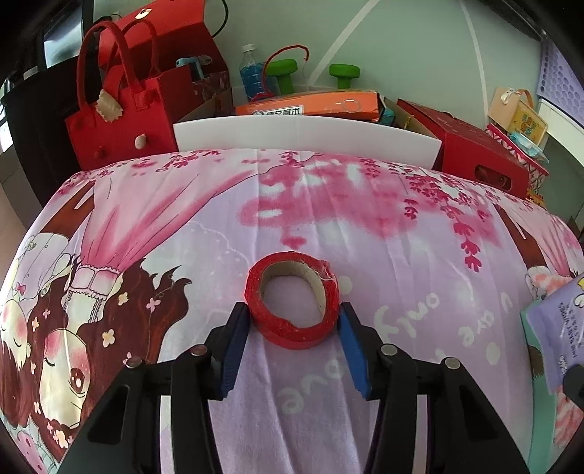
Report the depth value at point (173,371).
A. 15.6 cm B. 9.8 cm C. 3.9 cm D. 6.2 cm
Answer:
D
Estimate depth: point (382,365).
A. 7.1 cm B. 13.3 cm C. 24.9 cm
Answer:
A
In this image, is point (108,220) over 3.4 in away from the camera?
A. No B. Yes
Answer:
B
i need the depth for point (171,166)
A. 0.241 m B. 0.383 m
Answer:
A
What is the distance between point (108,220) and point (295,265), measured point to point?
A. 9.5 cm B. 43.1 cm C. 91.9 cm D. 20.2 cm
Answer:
D
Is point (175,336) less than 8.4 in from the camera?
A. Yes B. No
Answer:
A
